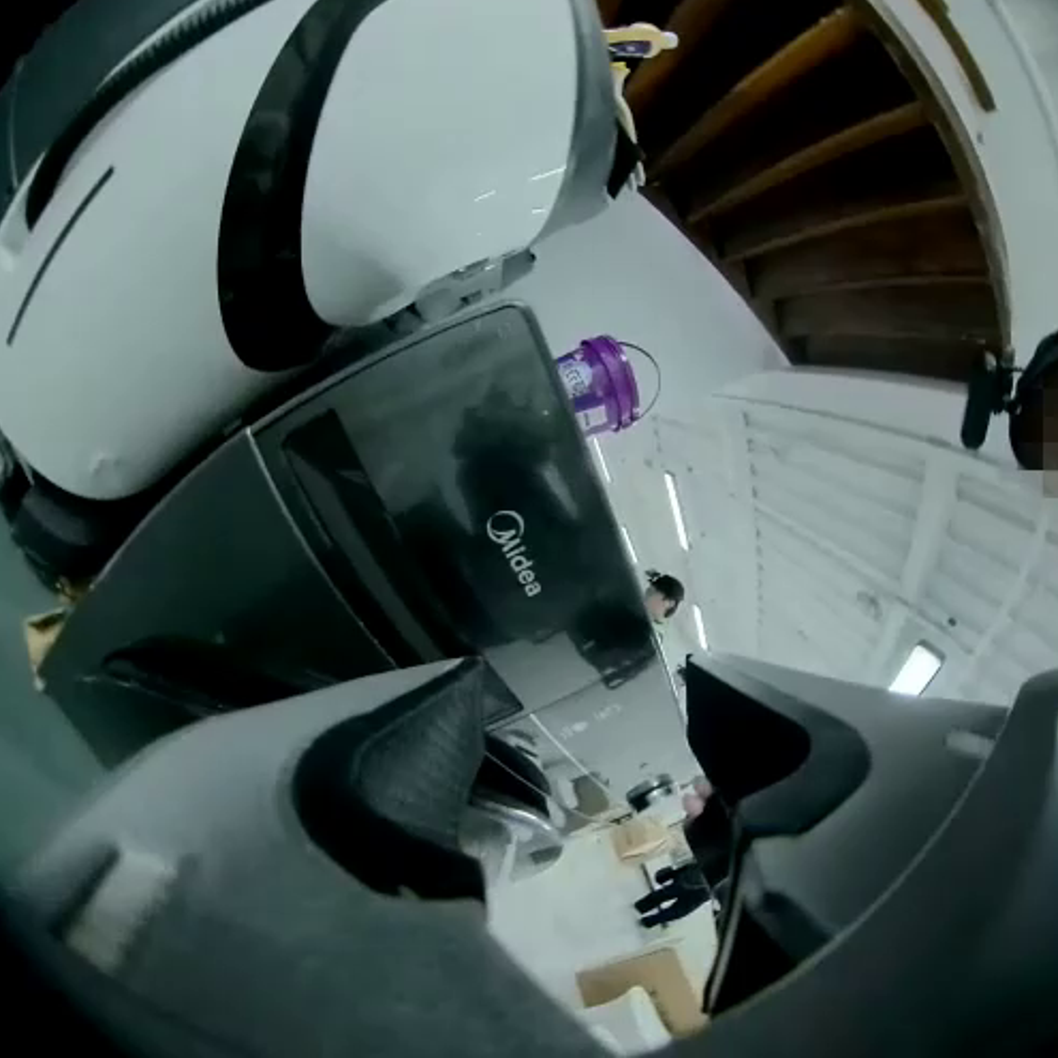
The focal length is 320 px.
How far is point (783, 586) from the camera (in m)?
2.909
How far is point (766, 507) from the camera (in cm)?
276.1
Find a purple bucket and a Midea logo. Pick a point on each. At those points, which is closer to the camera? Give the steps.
Purple bucket: pixel (597, 372), depth ~ 46.8 cm
Midea logo: pixel (505, 529), depth ~ 14.1 cm
Depths: 14.1 < 46.8
Closer: Midea logo
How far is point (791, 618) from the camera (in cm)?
291.5
